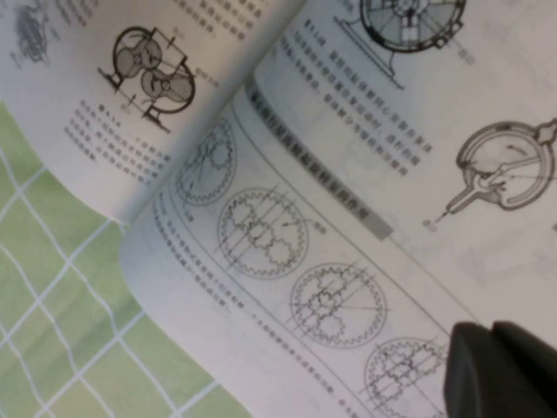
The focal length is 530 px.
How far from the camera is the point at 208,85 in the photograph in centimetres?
21.4

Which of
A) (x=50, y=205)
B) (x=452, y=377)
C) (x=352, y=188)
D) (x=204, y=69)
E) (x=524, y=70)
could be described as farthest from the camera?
(x=50, y=205)

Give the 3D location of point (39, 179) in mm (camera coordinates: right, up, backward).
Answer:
(-128, 22, -287)

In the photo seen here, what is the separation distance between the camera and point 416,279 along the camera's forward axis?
0.612 ft

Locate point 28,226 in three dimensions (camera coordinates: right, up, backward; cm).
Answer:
(-13.9, -0.3, -29.7)

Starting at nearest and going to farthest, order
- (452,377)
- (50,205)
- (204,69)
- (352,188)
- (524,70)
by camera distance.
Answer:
(452,377), (524,70), (352,188), (204,69), (50,205)

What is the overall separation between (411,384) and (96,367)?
6.74 inches

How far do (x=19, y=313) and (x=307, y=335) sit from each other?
0.197 meters

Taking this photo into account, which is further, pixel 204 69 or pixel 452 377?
pixel 204 69

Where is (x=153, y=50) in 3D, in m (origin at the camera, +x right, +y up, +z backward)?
(-0.050, 0.070, -0.217)

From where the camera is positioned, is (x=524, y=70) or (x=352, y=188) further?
(x=352, y=188)

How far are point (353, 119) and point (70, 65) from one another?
13.7 cm

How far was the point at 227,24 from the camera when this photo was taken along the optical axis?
204mm

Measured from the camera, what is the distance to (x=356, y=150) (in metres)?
0.179

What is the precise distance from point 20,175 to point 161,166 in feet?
0.360

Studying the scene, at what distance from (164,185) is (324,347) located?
0.097m

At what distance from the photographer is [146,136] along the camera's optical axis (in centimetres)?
22.6

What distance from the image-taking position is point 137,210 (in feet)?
0.795

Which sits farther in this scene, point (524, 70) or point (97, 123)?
point (97, 123)

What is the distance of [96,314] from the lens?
28.4 centimetres

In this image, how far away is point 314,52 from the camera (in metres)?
0.180

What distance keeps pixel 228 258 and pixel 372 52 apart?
0.092 metres

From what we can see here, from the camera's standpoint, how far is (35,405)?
31.1cm
